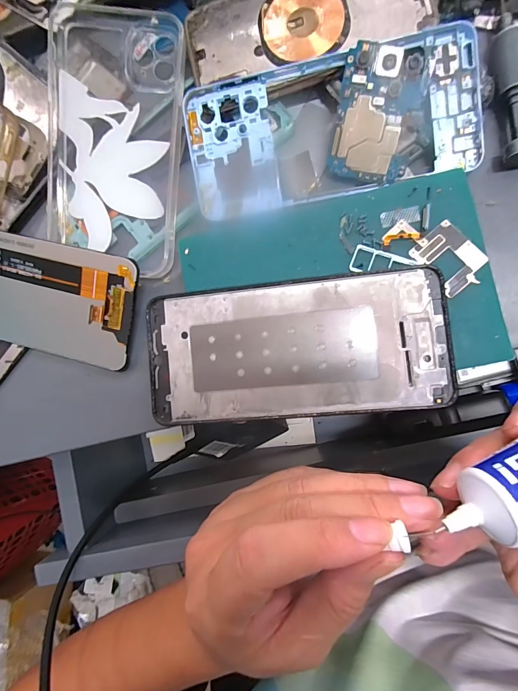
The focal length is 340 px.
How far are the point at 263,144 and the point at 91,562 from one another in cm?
32.4

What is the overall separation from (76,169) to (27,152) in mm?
45

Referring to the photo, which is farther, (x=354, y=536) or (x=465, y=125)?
(x=465, y=125)

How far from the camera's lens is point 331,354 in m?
0.184

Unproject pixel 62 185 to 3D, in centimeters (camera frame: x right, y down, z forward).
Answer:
(-12.6, -10.3, 22.1)

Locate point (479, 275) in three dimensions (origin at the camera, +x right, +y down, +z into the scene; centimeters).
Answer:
(11.6, -3.7, 18.0)

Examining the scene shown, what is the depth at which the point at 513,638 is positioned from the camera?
25.3 cm

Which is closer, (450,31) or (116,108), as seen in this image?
(450,31)

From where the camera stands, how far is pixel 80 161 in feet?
0.724

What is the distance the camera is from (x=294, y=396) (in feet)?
0.606

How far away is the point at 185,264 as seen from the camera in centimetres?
20.4

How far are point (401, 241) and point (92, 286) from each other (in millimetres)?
182

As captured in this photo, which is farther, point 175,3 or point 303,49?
point 175,3

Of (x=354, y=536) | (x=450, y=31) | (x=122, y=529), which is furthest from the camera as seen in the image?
(x=122, y=529)

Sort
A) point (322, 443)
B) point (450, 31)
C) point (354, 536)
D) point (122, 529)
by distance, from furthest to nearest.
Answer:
point (322, 443)
point (122, 529)
point (450, 31)
point (354, 536)

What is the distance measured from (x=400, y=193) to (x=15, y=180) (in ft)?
0.821

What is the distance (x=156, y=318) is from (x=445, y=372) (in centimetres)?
15.9

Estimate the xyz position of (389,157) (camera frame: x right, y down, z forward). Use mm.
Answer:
(75, -108, 197)

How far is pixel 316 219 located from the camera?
19.5 centimetres

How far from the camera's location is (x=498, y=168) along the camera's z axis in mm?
199

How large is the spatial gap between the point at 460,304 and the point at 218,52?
207 mm

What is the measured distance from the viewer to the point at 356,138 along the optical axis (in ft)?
0.649

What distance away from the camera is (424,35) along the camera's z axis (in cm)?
18.7
